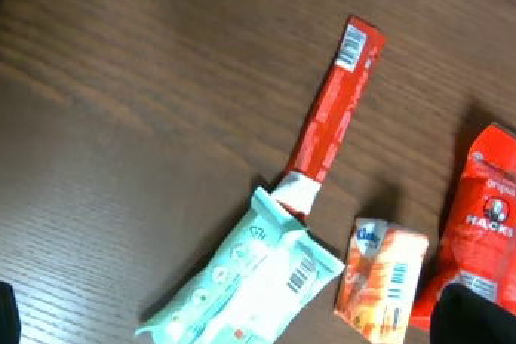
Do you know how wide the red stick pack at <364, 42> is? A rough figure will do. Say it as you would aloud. Three centimetres
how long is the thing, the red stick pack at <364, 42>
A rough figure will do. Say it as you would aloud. Fifteen centimetres
